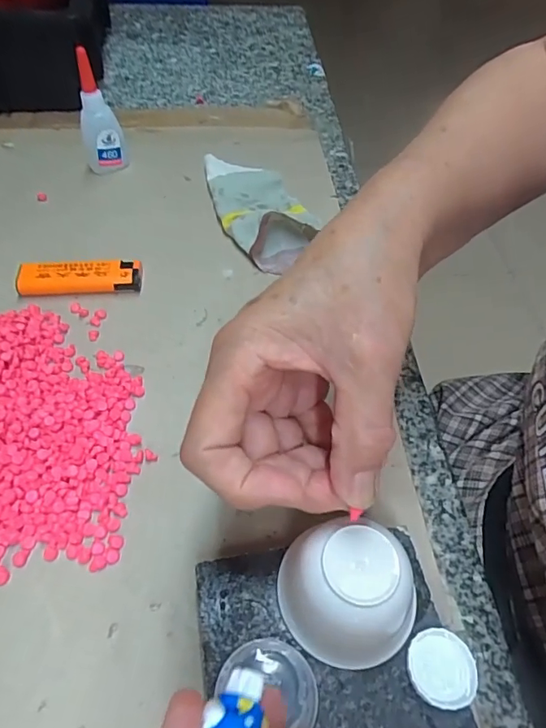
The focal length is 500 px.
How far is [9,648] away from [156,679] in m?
0.065

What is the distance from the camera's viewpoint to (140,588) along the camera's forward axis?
22.6 centimetres

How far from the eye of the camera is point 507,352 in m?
0.719

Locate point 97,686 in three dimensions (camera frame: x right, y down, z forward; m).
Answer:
(-0.071, 0.130, 0.201)

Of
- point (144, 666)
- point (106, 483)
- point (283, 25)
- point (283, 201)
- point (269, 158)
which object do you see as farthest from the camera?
point (283, 25)

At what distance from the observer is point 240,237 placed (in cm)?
37.3

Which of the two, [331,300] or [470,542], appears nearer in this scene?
[331,300]

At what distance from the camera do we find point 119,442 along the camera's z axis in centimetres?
26.9

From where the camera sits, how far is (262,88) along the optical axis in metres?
0.577

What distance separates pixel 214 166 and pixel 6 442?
0.280m

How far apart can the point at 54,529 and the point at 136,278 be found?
6.84 inches

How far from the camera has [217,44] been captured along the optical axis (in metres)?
0.657

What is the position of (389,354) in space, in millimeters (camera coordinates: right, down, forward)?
(41, -3, 173)

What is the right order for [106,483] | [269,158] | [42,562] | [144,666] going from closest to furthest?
[144,666] < [42,562] < [106,483] < [269,158]

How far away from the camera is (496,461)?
1.085ft

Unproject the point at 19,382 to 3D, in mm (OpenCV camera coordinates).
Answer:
(-147, 11, 287)

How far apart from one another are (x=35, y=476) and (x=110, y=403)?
2.14 inches

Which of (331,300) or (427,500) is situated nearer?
(331,300)

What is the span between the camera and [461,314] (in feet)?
2.294

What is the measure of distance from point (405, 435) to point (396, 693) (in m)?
0.134

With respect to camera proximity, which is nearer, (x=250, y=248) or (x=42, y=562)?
(x=42, y=562)

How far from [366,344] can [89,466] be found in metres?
0.164

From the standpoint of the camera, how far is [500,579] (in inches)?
10.40
